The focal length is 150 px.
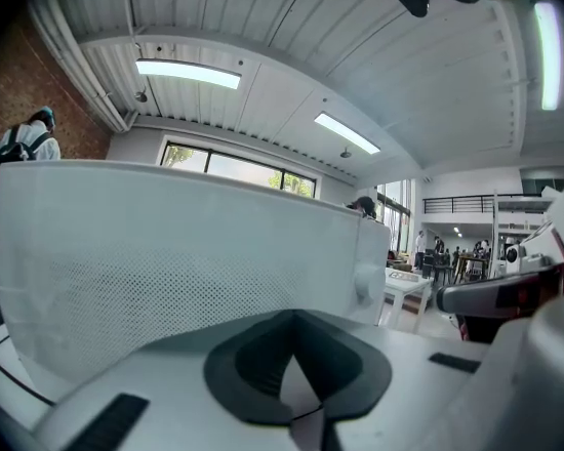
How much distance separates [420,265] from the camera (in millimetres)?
4700

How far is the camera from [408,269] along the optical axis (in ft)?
11.461

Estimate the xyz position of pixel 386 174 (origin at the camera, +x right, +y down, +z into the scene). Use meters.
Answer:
(2.501, -1.273, 3.234)

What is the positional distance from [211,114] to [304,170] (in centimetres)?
219.8

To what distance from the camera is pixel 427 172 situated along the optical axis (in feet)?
7.889

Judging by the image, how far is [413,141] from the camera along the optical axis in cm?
197.4

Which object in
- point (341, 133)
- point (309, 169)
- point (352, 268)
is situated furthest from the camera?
point (309, 169)

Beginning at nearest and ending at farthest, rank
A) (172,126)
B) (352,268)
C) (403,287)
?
(352,268) < (403,287) < (172,126)

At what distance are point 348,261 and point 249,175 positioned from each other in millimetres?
3360

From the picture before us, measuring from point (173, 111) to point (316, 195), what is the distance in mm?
3398

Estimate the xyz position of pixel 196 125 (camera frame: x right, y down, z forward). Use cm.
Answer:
(-157.5, -184.4, 241.3)

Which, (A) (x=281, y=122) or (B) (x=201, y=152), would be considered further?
(B) (x=201, y=152)

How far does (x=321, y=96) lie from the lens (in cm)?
169.0

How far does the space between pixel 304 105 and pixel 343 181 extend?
8.274ft

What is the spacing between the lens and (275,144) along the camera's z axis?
3036mm

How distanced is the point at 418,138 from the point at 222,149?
11.700 ft

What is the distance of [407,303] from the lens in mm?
2189

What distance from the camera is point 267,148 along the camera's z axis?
2.979 metres

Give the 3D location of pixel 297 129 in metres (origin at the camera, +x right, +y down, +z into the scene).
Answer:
(0.261, -1.686, 2.488)

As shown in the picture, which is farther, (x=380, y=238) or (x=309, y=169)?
(x=309, y=169)

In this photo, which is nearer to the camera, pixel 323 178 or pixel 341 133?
pixel 341 133

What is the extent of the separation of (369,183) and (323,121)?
2698mm

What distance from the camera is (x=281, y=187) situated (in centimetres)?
347.2
